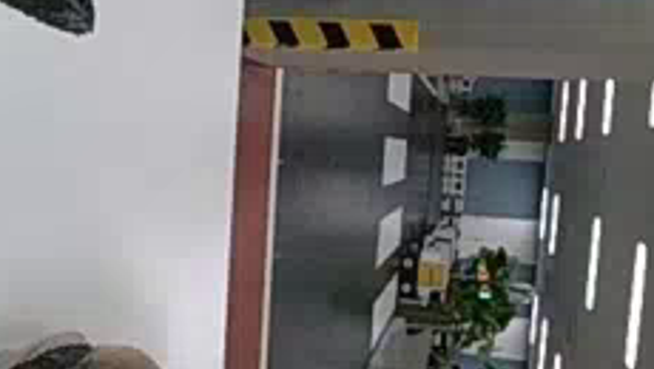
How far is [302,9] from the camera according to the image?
2.216 m

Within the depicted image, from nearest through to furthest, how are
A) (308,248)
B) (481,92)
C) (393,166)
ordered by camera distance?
(308,248) → (393,166) → (481,92)

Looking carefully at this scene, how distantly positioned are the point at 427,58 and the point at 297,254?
1.758 meters

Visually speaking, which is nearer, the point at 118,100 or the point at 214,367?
the point at 118,100

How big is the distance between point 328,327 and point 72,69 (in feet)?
14.967

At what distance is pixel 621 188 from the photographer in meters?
7.117

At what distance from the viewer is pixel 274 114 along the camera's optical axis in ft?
10.400

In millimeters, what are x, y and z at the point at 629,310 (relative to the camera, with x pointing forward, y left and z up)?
(6257, -3125, -1306)

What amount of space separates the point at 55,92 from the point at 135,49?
0.091m

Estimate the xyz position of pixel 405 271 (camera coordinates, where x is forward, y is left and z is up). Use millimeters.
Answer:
(9110, -1163, -1285)

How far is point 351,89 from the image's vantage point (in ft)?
16.058

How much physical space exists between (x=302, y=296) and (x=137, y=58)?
361.6 centimetres

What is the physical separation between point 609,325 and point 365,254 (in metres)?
3.153

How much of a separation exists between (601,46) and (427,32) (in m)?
0.569

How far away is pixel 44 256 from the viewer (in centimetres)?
37.1

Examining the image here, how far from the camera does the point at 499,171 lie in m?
12.857

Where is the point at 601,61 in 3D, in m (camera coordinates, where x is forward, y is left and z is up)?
(2.255, -1.016, 0.458)

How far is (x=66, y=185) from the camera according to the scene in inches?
15.25

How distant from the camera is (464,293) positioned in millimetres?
9345

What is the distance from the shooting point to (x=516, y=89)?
13.350 m

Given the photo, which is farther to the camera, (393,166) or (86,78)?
(393,166)

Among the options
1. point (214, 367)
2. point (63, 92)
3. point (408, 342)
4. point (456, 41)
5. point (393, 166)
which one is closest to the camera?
point (63, 92)
